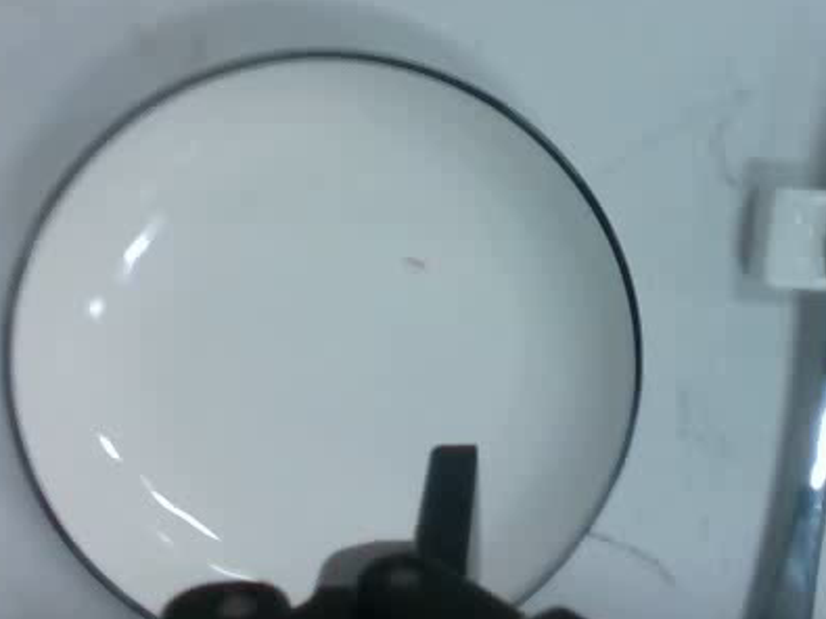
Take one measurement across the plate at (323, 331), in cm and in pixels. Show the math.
Real span: about 17.9 cm
Edges: (8, 342), (637, 317)
Apparent span = sqrt((637 - 8)^2 + (342 - 317)^2) = 629 px
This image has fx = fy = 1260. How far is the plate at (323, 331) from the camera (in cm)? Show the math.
Depth = focal length * real span / apparent span = 1260 * 17.9 / 629 = 35.9 cm
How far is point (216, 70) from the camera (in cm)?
35.4
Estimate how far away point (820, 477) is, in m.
0.39
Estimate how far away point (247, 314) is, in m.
0.38
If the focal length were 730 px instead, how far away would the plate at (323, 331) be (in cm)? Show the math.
Depth = focal length * real span / apparent span = 730 * 17.9 / 629 = 20.8 cm
